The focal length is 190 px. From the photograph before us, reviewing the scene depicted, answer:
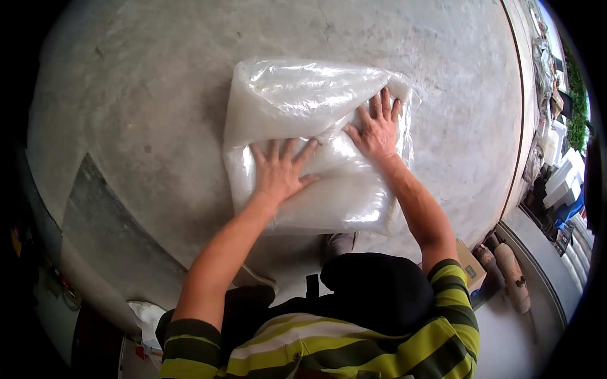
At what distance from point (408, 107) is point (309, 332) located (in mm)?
522

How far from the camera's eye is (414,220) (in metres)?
0.364

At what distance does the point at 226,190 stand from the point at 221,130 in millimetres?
156

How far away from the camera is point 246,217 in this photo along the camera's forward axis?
0.372m

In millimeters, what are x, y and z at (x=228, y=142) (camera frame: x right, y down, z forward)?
(-158, -90, 370)

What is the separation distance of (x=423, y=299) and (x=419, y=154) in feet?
1.404

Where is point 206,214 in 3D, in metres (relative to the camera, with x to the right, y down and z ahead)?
(-0.274, 0.079, 0.487)

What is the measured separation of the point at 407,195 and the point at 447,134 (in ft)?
1.054

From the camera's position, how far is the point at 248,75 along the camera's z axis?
274 mm

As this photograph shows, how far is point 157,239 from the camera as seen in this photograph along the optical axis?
506 mm

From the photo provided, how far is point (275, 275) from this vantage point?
689mm

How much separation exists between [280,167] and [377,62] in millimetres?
337

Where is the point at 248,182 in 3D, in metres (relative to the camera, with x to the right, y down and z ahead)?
(-0.129, -0.009, 0.436)

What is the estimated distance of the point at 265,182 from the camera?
42.7 cm

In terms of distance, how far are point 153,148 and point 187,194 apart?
156 mm

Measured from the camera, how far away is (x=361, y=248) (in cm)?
65.2

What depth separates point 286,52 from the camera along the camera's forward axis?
1.067ft

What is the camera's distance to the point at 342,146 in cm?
41.7
